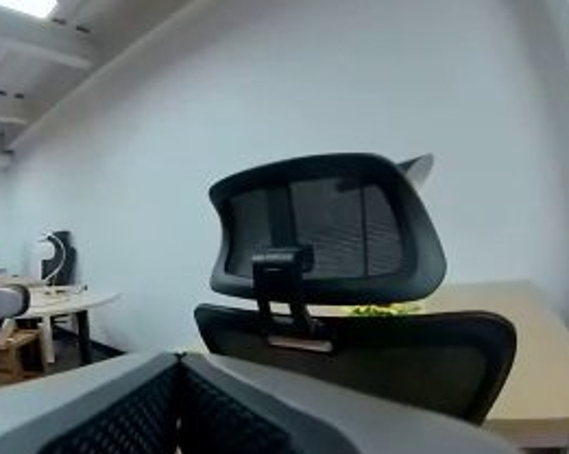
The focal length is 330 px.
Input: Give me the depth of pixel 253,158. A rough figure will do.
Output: 71 inches
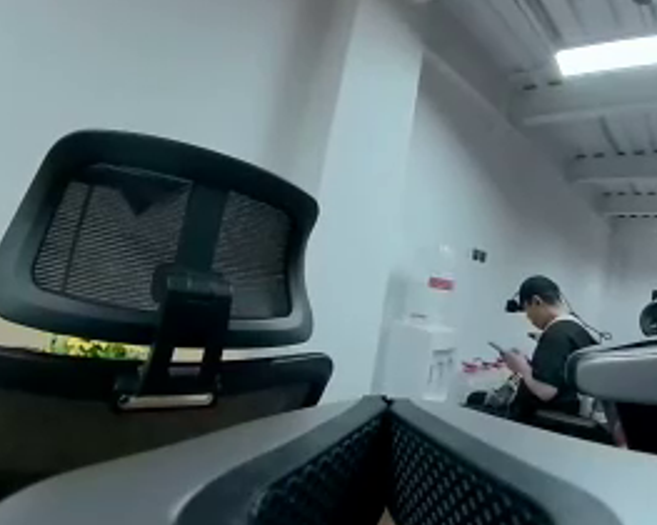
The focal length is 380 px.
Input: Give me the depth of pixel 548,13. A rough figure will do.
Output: 75 inches
